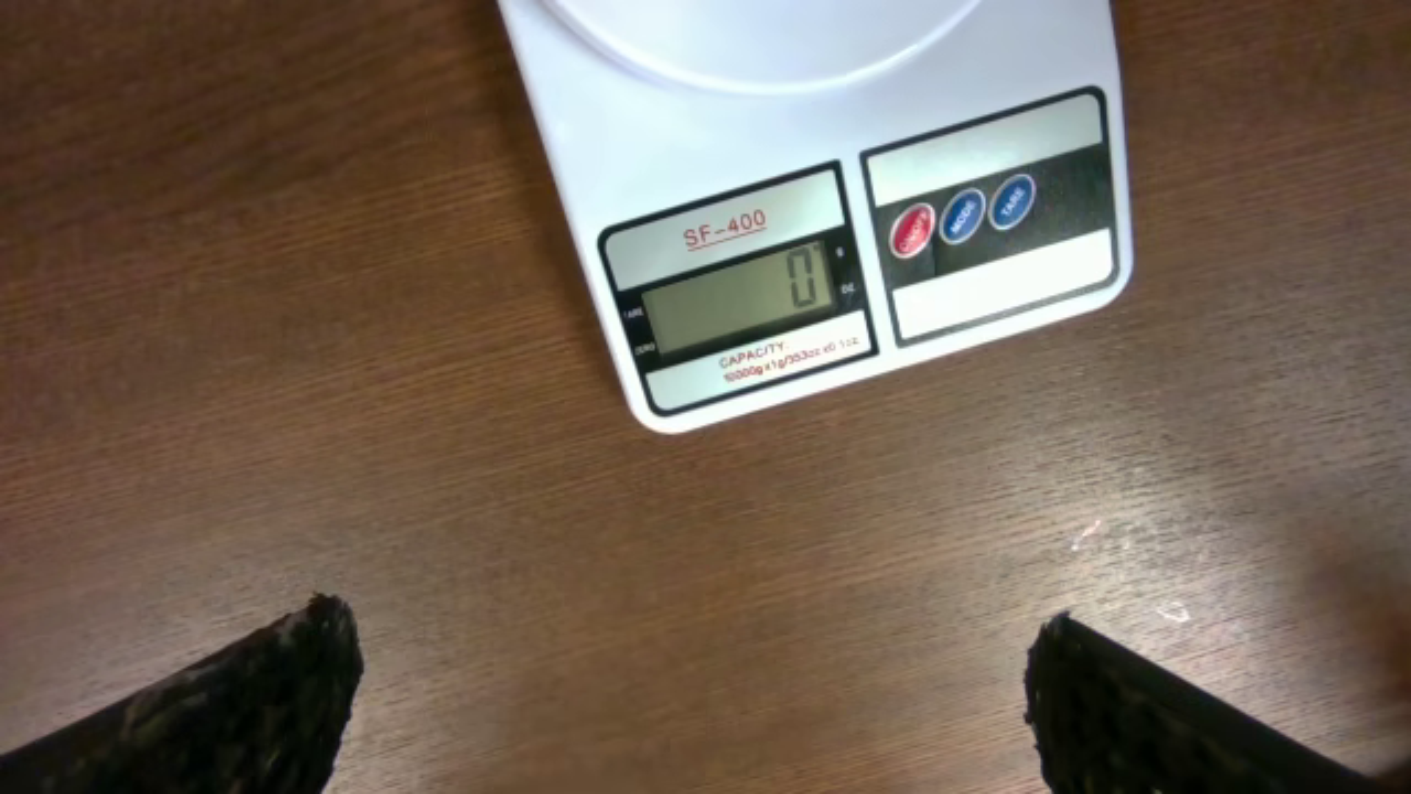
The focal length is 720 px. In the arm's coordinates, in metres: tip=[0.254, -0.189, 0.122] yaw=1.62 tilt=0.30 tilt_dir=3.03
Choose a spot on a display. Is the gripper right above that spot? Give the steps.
Display: pixel (772, 287)
Going straight down, the gripper lands at: (682, 438)
Offset right in the image ≈ 0.024 m
Offset up in the image ≈ 0.047 m
Image right, in the arm's axes = (cos(yaw), sin(yaw)) = (cos(1.62), sin(1.62)) = (-0.049, 0.999)
Image up, in the arm's axes = (-sin(yaw), cos(yaw)) = (-0.999, -0.049)
Move = offset right × image right + offset up × image up = 0.024 × (-0.049, 0.999) + 0.047 × (-0.999, -0.049) = (-0.048, 0.022) m
New position = tip + move = (0.254, -0.189) + (-0.048, 0.022) = (0.206, -0.167) m
Distance to move = √((-0.048)² + 0.022²) = 0.053 m
Lined up (within 0.02 m)? 0.053 ≥ 0.02, so no
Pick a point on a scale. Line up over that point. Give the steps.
Scale: pixel (841, 162)
Going straight down, the gripper lands at: (682, 438)
Offset right in the image ≈ 0.041 m
Offset up in the image ≈ 0.081 m
Image right, in the arm's axes = (cos(yaw), sin(yaw)) = (cos(1.62), sin(1.62)) = (-0.049, 0.999)
Image up, in the arm's axes = (-sin(yaw), cos(yaw)) = (-0.999, -0.049)
Move = offset right × image right + offset up × image up = 0.041 × (-0.049, 0.999) + 0.081 × (-0.999, -0.049) = (-0.083, 0.037) m
New position = tip + move = (0.254, -0.189) + (-0.083, 0.037) = (0.171, -0.152) m
Distance to move = √((-0.083)² + 0.037²) = 0.091 m
Already lined up (within 0.02 m)? 0.091 ≥ 0.02, so no
